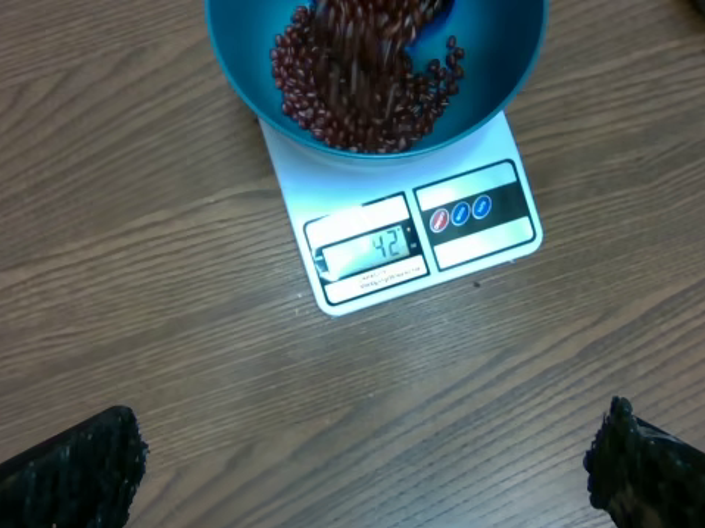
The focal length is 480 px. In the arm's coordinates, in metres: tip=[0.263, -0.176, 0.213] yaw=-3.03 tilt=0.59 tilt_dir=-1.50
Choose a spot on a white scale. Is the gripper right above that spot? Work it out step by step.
White scale: pixel (406, 221)
Where the gripper would land: (364, 362)
Offset right in the image ~ 0.026 m
Offset up in the image ~ 0.090 m
Image right, in the arm's axes = (cos(yaw), sin(yaw)) = (cos(-3.03), sin(-3.03)) = (-0.994, -0.111)
Image up, in the arm's axes = (-sin(yaw), cos(yaw)) = (0.111, -0.994)
Move = offset right * image right + offset up * image up = 0.026 * (-0.994, -0.111) + 0.090 * (0.111, -0.994) = (-0.016, -0.092) m
New position = tip + move = (0.263, -0.176) + (-0.016, -0.092) = (0.247, -0.268) m
Length of the move = sqrt((-0.016)**2 + (-0.092)**2) = 0.093 m
Lined up (within 0.02 m)? 0.093 >= 0.02, so no
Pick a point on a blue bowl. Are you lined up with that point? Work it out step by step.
Blue bowl: pixel (498, 27)
Where the gripper would land: (364, 362)
Offset right in the image ~ 0.074 m
Offset up in the image ~ 0.194 m
Image right, in the arm's axes = (cos(yaw), sin(yaw)) = (cos(-3.03), sin(-3.03)) = (-0.994, -0.111)
Image up, in the arm's axes = (-sin(yaw), cos(yaw)) = (0.111, -0.994)
Move = offset right * image right + offset up * image up = 0.074 * (-0.994, -0.111) + 0.194 * (0.111, -0.994) = (-0.052, -0.201) m
New position = tip + move = (0.263, -0.176) + (-0.052, -0.201) = (0.211, -0.377) m
Length of the move = sqrt((-0.052)**2 + (-0.201)**2) = 0.208 m
Lined up (within 0.02 m)? 0.208 >= 0.02, so no
